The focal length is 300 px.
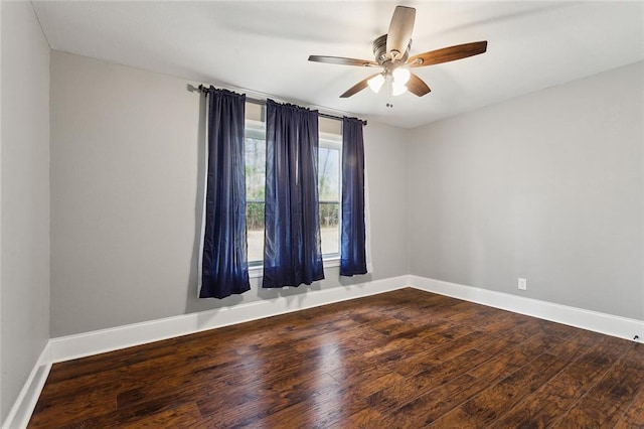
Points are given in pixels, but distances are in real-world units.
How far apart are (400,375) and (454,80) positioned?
2731 millimetres

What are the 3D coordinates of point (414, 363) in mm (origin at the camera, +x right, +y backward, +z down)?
(708, -2291, 1142)

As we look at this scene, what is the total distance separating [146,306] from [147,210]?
866mm

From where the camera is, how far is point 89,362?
2314 mm

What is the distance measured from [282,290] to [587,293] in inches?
123

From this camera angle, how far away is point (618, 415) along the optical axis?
1691mm

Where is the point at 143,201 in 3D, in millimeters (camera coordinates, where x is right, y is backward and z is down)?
(-1621, -2703, -114)

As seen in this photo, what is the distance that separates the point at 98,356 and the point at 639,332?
4.61 m

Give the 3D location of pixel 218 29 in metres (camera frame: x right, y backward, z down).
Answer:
(-0.75, -2.17, -1.35)

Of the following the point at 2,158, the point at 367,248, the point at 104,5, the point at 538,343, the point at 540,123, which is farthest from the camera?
the point at 367,248

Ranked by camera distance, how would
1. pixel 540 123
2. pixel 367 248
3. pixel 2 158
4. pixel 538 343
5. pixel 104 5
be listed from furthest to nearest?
pixel 367 248, pixel 540 123, pixel 538 343, pixel 104 5, pixel 2 158

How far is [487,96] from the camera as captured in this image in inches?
134

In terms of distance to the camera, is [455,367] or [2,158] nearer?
[2,158]

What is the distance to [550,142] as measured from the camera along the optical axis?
3.20m

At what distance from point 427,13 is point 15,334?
3.09 m

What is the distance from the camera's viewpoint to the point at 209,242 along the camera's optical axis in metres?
2.91

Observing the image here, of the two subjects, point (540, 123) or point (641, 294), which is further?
point (540, 123)

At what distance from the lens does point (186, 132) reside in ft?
9.56

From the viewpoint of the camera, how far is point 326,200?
13.0ft

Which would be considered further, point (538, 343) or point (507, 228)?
point (507, 228)

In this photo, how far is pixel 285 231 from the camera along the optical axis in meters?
3.35

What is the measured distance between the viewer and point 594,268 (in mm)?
2906

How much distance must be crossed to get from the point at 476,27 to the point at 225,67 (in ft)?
6.78
